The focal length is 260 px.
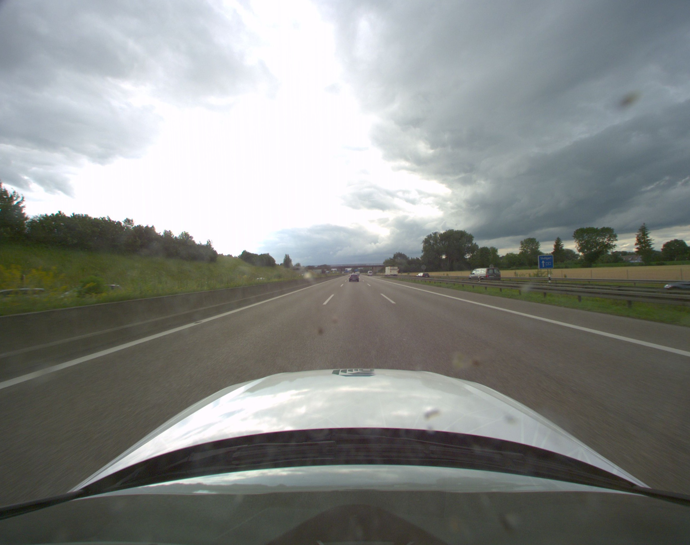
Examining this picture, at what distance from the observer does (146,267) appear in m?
45.9

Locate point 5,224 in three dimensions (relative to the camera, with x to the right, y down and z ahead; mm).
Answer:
(-41484, -5524, 31134)

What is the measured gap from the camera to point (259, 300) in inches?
617

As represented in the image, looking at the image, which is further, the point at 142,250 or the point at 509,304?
the point at 142,250

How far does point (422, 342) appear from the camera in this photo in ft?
18.7

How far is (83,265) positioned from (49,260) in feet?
11.4

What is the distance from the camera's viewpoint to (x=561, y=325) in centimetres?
709

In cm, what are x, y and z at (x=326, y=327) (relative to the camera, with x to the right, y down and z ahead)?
(-65, 158, 732)

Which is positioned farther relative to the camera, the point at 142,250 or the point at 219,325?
the point at 142,250

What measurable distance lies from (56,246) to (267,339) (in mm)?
49526

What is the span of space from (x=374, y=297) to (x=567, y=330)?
10.2 metres

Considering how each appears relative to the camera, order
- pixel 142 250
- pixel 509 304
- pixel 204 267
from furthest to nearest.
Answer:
pixel 204 267, pixel 142 250, pixel 509 304

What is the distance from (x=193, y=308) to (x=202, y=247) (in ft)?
237

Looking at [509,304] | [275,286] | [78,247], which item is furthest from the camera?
[78,247]

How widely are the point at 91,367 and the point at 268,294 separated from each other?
1309 centimetres

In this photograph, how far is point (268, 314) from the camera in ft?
32.4

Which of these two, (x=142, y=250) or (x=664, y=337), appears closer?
(x=664, y=337)

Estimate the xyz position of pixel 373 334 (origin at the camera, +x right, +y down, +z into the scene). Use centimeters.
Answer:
(58, 156, 642)

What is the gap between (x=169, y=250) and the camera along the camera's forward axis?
189 ft

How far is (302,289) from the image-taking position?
84.3 feet

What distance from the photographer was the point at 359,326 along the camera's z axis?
738cm

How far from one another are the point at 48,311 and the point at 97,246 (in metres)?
51.4

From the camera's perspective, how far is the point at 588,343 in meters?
5.37
